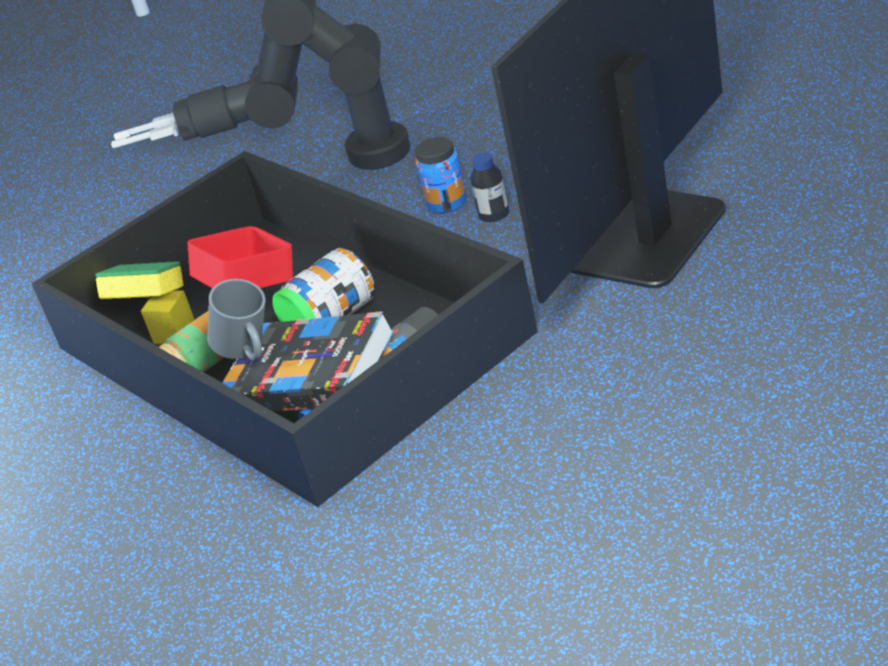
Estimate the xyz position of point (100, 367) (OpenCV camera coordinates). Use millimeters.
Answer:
(-488, 49, 2110)

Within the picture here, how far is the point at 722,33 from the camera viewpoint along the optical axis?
2.568 m

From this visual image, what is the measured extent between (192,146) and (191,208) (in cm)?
39.3

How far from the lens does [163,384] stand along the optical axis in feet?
6.428

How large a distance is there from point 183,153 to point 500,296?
917mm

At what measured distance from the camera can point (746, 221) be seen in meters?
2.104

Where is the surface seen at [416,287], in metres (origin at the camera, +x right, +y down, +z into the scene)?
(-0.039, -0.066, 2.133)

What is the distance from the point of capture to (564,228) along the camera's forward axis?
1913 millimetres

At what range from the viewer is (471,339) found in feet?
6.247

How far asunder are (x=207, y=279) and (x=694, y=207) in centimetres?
70.0

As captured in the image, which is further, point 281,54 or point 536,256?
point 281,54

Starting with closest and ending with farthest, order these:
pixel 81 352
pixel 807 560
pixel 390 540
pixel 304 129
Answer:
pixel 807 560
pixel 390 540
pixel 81 352
pixel 304 129

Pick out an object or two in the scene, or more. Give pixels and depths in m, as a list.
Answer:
- bottle (488, 189): 2.201 m
- monitor (609, 137): 1.966 m

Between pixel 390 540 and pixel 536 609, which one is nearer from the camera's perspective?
pixel 536 609

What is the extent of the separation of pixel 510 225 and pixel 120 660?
89.3cm

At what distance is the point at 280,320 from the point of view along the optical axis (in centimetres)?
208.4

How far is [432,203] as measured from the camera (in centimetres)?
227.1

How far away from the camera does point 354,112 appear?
7.865 feet
